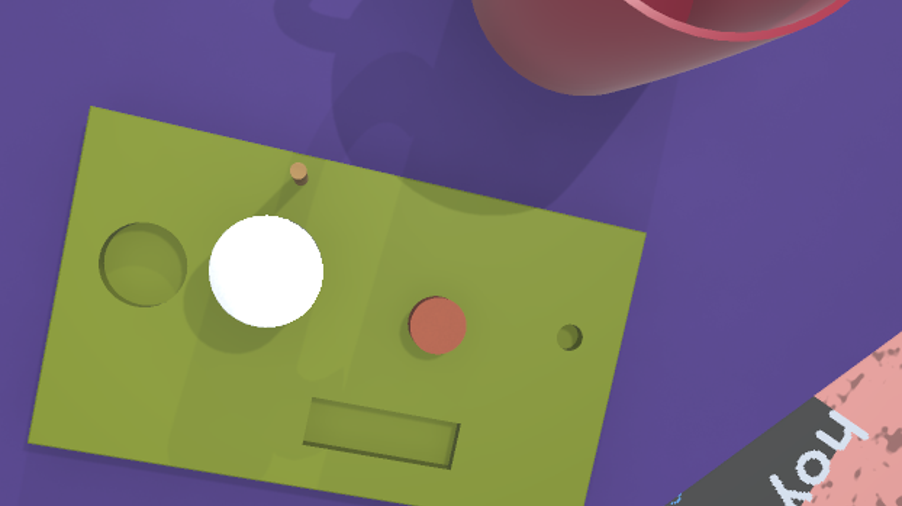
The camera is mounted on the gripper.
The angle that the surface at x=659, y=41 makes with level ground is 89 deg.
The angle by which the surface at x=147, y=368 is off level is 0 deg.
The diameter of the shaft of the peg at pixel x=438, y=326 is 2 cm.
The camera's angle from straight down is 9 deg.
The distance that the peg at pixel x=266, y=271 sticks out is 3 cm.
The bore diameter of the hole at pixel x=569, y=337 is 1 cm.
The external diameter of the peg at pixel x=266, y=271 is 3 cm.
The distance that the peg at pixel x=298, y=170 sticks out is 4 cm.
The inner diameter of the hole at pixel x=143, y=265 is 3 cm.
